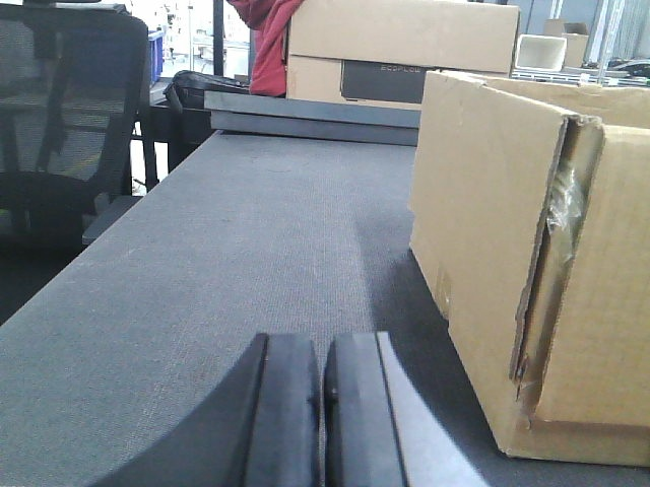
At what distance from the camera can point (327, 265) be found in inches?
19.83

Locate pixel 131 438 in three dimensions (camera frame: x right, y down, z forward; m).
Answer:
(-0.101, 0.120, 0.281)

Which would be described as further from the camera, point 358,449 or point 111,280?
point 111,280

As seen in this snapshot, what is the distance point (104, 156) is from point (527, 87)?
0.939 meters

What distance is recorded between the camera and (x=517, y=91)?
1.614 ft

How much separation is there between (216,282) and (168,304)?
0.177 ft

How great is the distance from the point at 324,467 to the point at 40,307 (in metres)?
0.395

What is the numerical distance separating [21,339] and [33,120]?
906 millimetres

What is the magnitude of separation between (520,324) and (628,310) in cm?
4.9

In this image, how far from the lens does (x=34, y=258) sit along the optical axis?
115.7cm

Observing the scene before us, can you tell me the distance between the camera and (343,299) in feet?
1.446

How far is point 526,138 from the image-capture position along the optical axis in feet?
0.855

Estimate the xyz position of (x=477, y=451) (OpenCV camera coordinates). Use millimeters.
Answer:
(94, 132, 292)

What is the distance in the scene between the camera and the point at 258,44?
106.4cm

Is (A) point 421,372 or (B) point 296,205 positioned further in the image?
(B) point 296,205

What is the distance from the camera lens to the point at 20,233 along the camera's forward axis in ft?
3.889

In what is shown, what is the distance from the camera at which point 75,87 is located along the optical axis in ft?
3.582

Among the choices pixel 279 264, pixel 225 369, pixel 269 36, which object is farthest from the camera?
pixel 269 36

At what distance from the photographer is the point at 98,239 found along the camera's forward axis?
0.530 metres

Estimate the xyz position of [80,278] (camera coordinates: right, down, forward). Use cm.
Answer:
(-20.6, 5.0, 44.6)

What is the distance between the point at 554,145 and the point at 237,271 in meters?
0.317

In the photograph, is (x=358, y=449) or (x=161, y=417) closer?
(x=358, y=449)

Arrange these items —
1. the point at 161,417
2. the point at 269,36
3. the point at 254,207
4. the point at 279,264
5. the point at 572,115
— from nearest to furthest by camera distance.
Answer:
the point at 572,115, the point at 161,417, the point at 279,264, the point at 254,207, the point at 269,36
